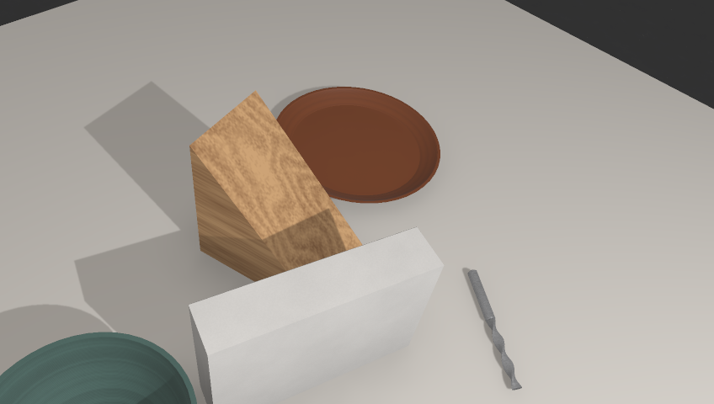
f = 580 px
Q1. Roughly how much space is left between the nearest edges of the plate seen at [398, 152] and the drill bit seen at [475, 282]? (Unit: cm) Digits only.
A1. 7.6

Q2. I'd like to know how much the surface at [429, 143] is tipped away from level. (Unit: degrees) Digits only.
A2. 34

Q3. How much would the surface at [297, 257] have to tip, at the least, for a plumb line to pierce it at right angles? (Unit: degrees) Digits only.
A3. 45

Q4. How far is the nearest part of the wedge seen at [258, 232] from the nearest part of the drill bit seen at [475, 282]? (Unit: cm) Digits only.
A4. 7.1

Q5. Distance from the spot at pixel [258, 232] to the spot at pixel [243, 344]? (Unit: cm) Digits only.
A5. 9.9

